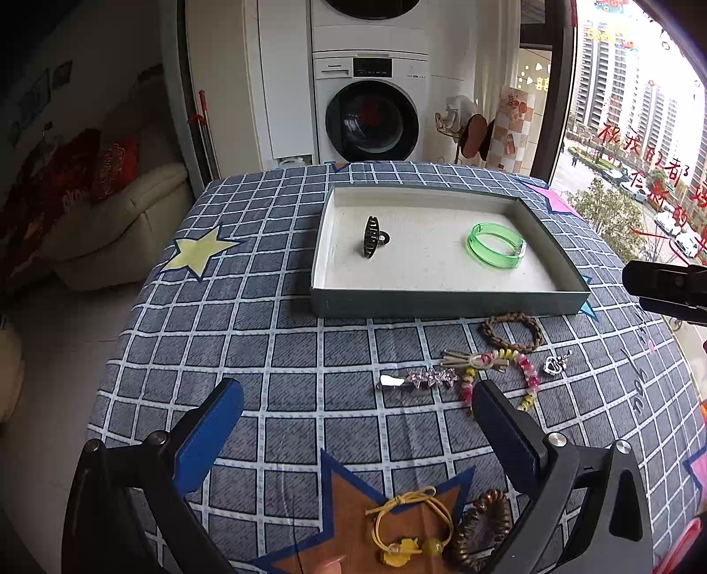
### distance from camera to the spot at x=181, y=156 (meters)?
approx. 1.007 meters

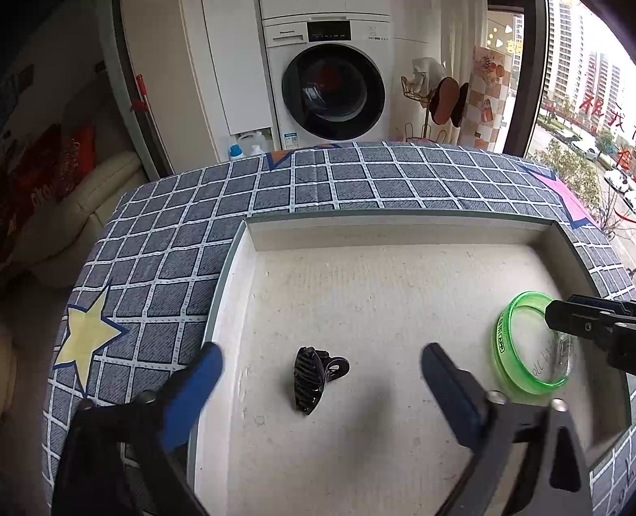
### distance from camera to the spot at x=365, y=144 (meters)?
approx. 0.324 meters

